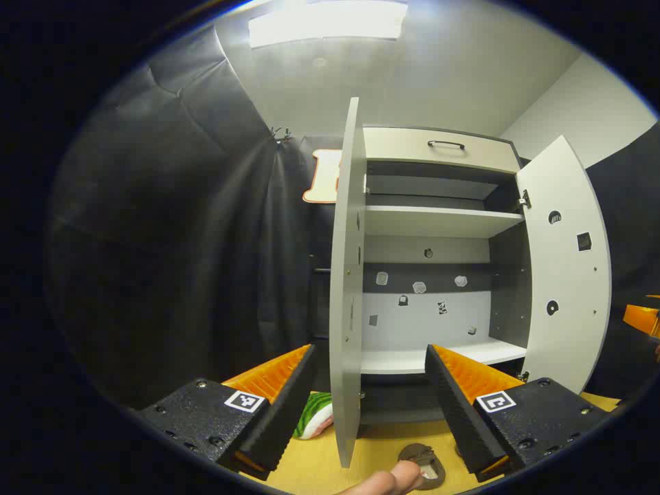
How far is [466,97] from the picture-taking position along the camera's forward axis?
111.0cm

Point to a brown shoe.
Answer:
[422, 464]

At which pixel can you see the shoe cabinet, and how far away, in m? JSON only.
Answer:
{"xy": [438, 254], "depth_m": 0.681}

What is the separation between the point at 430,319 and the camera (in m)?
0.65

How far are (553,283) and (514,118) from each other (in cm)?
199.2

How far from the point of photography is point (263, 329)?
73.0cm

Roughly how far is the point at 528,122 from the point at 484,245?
5.428 feet

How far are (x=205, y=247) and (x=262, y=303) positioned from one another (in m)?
0.34

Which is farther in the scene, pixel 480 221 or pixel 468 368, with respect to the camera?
pixel 480 221

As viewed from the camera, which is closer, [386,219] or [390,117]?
[386,219]

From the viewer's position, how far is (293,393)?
0.308ft

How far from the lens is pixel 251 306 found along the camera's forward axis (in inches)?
28.01

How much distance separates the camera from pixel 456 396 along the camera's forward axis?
0.07 m

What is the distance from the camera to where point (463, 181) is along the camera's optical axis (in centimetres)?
55.2

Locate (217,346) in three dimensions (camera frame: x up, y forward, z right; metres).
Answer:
(-0.303, 0.495, -0.328)

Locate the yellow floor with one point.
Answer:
(317,464)

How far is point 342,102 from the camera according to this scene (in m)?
1.49

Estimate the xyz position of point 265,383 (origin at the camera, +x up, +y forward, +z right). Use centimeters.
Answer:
(-8.2, 9.4, -4.0)

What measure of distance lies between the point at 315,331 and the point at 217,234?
0.52m

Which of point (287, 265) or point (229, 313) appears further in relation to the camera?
point (287, 265)
